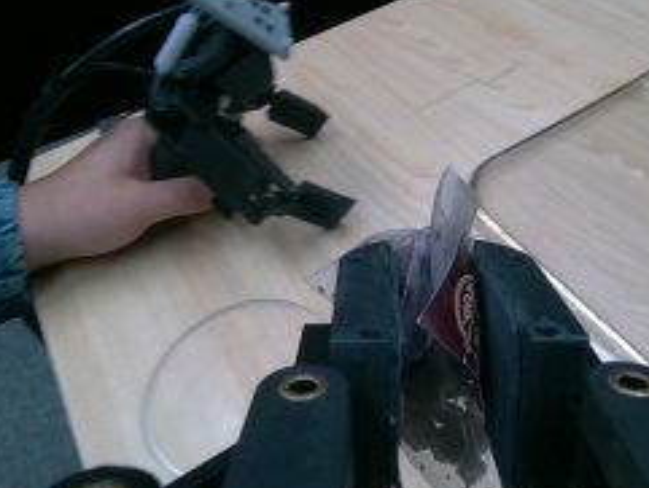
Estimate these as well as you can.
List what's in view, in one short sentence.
There is a hand holding a black gripper device, a plastic packet between dark gripper jaws, a clear round-rimmed object, a metal-edged object and a light wooden table.
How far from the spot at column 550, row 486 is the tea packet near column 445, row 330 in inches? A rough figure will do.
1 in
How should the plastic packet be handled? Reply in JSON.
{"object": "plastic packet", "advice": "Grip it gently but firmly, and avoid squeezing hard or tearing the thin plastic."}
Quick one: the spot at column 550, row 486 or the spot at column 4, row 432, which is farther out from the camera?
the spot at column 4, row 432
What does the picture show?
Dark gripper jaws hold a small see-through packet with a dark red label above a light wooden table, while a person's hand holds another black gripper nearby.
